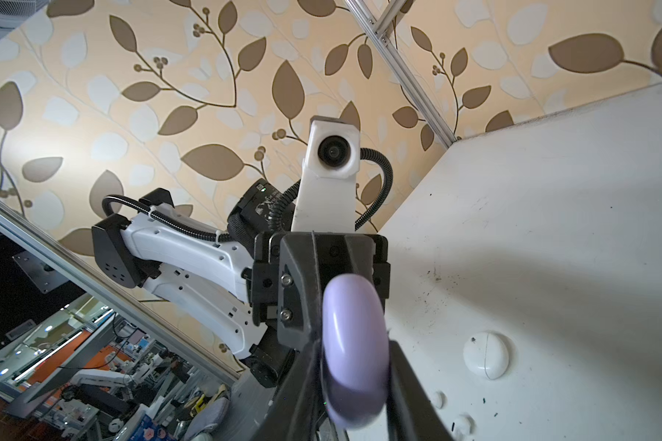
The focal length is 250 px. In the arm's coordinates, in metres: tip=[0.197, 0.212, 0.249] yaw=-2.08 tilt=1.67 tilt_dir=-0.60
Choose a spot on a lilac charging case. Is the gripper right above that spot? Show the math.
Lilac charging case: pixel (354, 336)
Spot straight below the gripper: (347, 354)
Offset right in the picture ≈ 0.013 m
Offset up in the picture ≈ -0.010 m, ignoring height (the point only appears above the landing spot because of the viewpoint)
Picture right, in the arm's axes = (cos(yaw), sin(yaw)) = (cos(-2.08), sin(-2.08)) = (-0.487, -0.873)
Picture up, in the arm's axes = (-sin(yaw), cos(yaw)) = (0.873, -0.487)
Move = offset right × picture right + offset up × picture up = 0.013 × (-0.487, -0.873) + (-0.010) × (0.873, -0.487) = (-0.015, -0.006) m
Target = tip + move = (0.197, 0.212) + (-0.015, -0.006) = (0.182, 0.206) m
Distance to move = √((-0.015)² + (-0.006)²) = 0.016 m
Lined up (within 0.02 m)? 0.016 < 0.02, so yes
